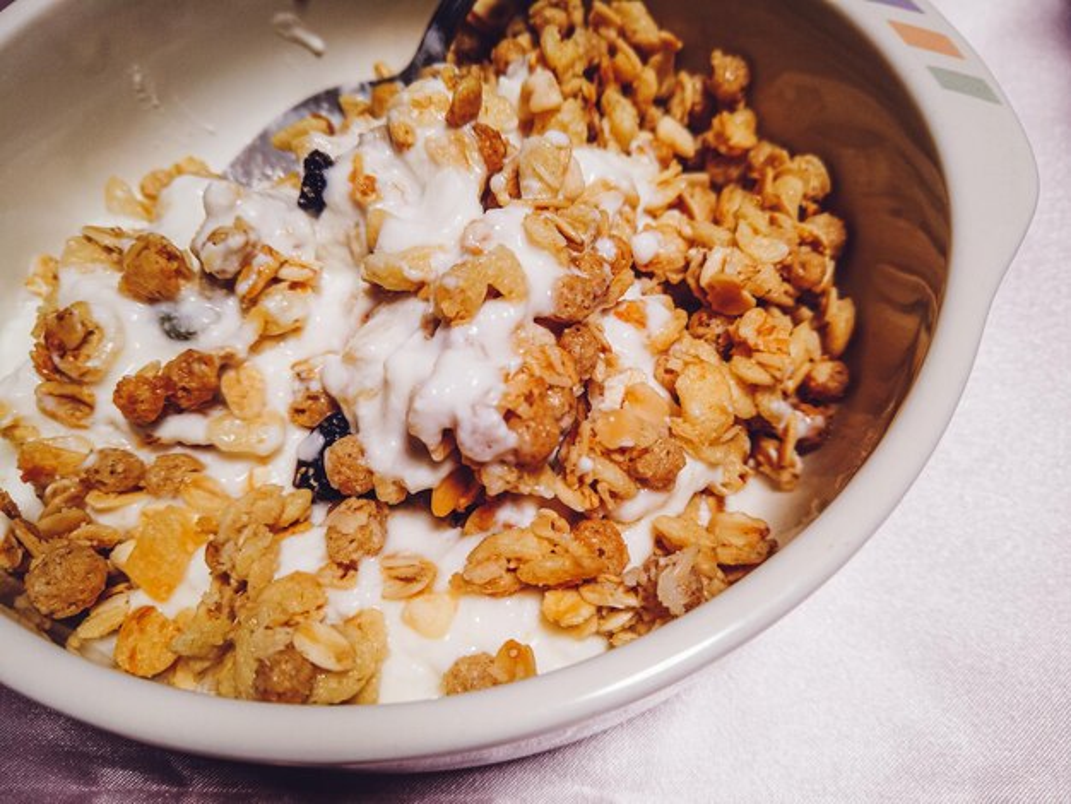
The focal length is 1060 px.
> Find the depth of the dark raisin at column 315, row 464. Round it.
About 15cm
